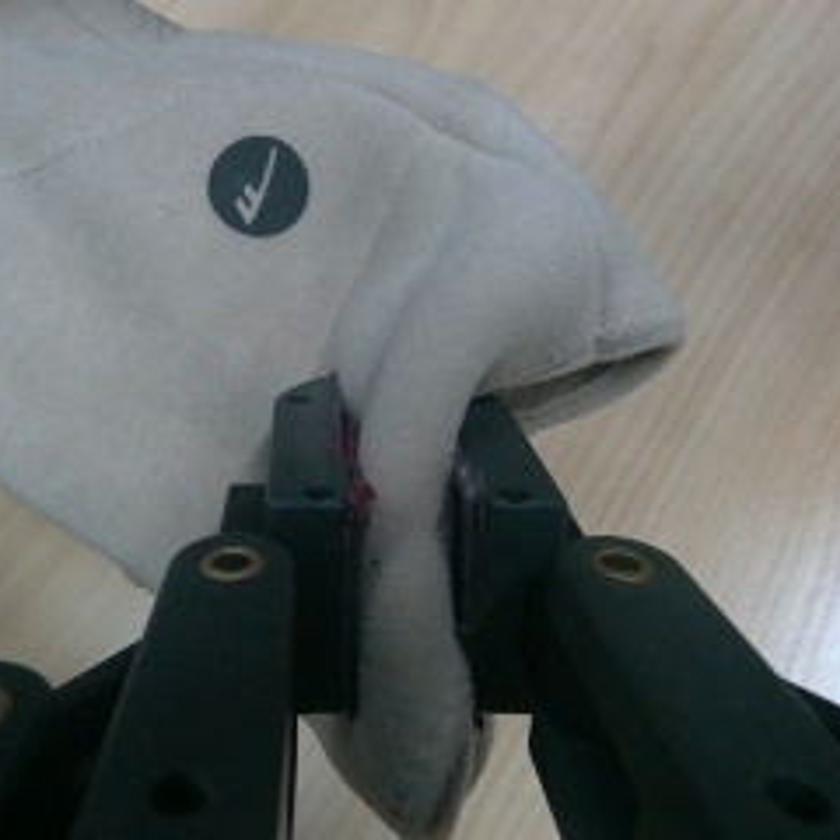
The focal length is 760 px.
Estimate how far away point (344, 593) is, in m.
0.076
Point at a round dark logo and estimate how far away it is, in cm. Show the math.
Pixel: (257, 180)
Endpoints: (208, 187), (306, 187)
Span in the image = 306 - 208 = 98 px
Real span: about 1.4 cm
Depth = focal length * real span / span in the image = 760 * 1.4 / 98 = 10.9 cm
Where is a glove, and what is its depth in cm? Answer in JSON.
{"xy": [82, 218], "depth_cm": 11.0}
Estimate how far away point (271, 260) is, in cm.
11.0
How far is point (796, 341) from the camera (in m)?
0.213
